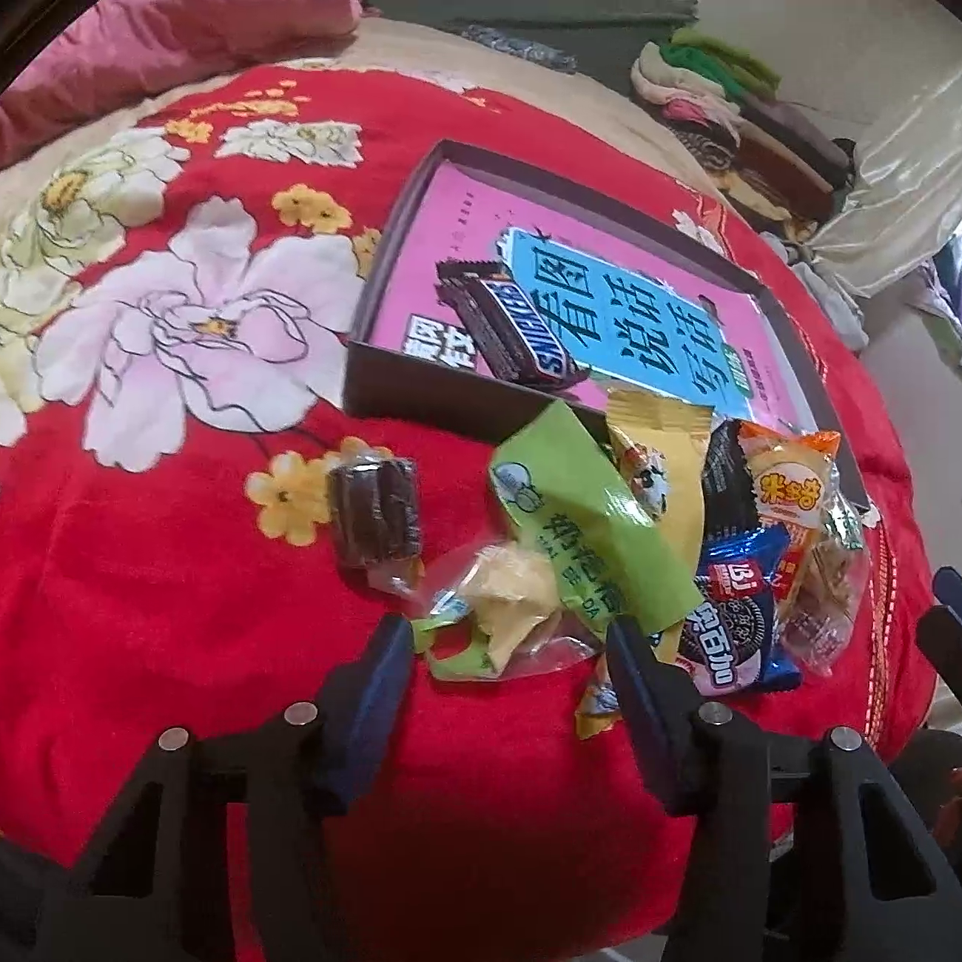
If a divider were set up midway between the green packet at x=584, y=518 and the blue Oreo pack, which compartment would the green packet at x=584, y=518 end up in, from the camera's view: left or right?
left
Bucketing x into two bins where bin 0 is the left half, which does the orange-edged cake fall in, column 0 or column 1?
column 1
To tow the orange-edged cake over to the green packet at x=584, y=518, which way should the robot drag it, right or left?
left
